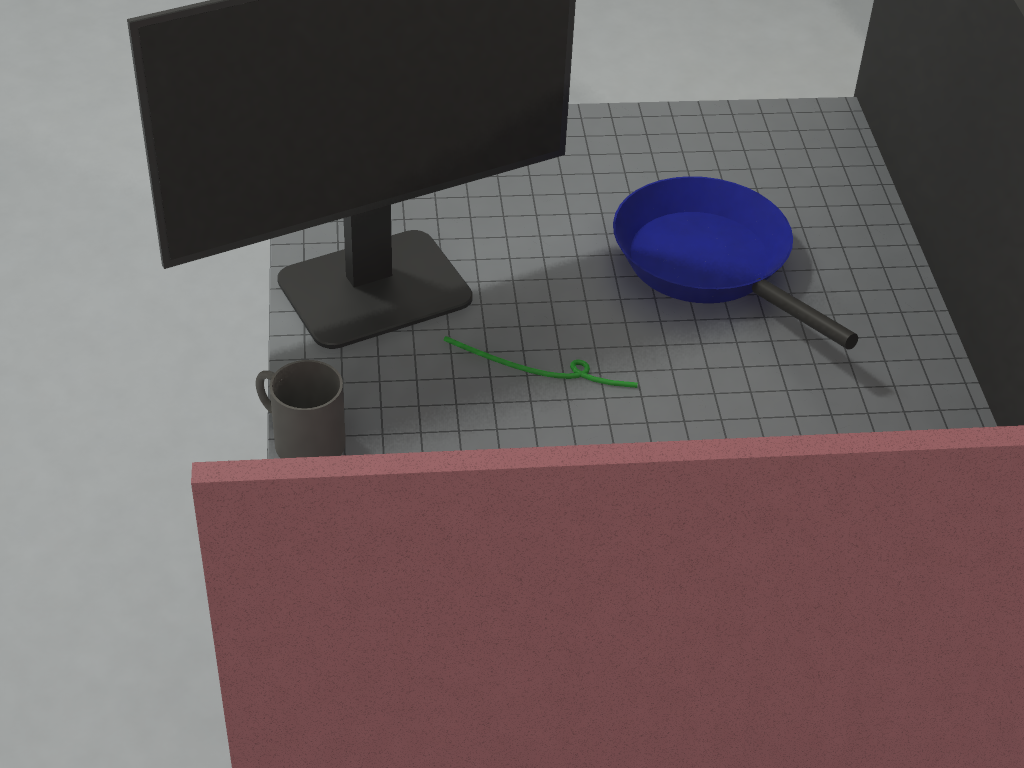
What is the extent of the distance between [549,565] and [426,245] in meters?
1.03

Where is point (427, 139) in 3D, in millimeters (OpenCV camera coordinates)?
(-104, -300, 2051)

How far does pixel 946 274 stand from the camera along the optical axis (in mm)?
2190

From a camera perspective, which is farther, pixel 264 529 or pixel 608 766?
pixel 608 766

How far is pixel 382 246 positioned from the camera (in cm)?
214.4

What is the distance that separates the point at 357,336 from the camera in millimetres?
2099

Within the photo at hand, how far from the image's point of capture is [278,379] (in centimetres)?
192.8

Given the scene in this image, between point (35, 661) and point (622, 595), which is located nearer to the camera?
point (622, 595)

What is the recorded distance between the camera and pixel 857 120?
2.50 metres

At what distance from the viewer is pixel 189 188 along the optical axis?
1.93m

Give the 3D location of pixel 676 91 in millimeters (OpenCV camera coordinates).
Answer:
(386, -687, 3922)

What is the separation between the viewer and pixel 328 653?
131.3 cm

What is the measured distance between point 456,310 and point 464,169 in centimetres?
18.1

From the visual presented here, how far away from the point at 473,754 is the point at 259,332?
1.94 metres

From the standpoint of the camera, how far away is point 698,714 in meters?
1.42

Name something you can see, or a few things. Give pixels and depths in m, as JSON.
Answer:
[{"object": "mug", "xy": [305, 423], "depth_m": 1.894}, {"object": "monitor", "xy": [343, 134], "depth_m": 1.984}]

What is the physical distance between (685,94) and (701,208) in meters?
1.66

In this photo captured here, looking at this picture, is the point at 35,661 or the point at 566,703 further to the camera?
the point at 35,661
